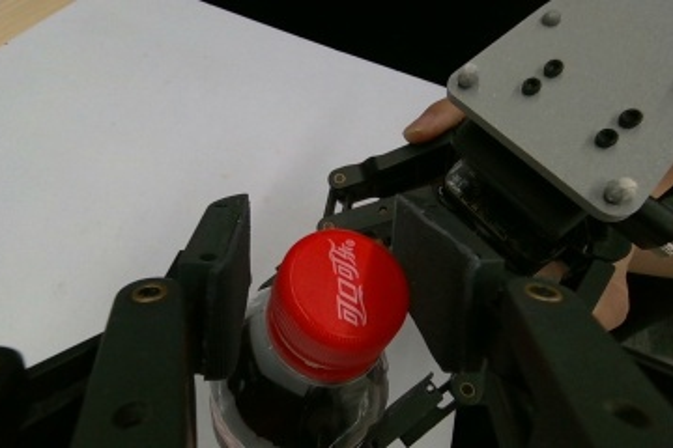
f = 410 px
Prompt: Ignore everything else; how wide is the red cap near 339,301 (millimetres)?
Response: 28

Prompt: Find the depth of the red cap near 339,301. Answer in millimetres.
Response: 86

